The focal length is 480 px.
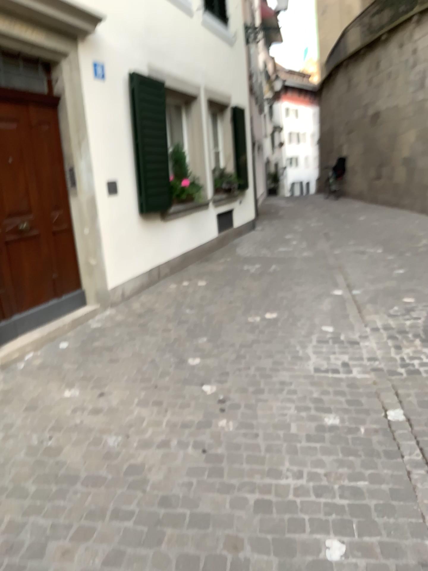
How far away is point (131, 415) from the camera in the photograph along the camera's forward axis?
2877 millimetres

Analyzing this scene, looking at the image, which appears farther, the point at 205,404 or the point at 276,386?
the point at 276,386

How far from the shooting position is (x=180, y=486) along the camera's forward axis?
2234mm

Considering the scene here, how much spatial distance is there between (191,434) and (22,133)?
2.87 meters

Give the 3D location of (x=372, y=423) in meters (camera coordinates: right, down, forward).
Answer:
(0.88, 0.78, 2.69)

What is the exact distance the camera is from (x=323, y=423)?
2.71 meters

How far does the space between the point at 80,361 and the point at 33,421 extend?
34.2 inches

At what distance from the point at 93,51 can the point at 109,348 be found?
288 centimetres

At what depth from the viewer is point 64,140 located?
4.42 metres

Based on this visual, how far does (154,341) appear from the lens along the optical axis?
4043 millimetres

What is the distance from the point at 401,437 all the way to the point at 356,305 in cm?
231

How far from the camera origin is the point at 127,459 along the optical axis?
244cm

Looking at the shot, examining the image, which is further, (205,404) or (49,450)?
(205,404)

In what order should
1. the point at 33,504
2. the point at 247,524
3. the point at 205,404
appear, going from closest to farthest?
the point at 247,524
the point at 33,504
the point at 205,404

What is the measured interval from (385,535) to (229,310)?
9.90 feet

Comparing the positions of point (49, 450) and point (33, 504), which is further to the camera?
point (49, 450)

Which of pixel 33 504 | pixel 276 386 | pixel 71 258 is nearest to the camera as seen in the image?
pixel 33 504

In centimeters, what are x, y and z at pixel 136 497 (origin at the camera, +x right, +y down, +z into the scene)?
(-36, 97, 217)

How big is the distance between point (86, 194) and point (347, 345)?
277 centimetres

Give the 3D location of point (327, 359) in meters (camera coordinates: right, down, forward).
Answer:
(0.84, 0.56, 3.56)

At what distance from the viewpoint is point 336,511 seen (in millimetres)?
2047

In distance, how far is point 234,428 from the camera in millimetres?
2703

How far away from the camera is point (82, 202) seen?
15.1 feet
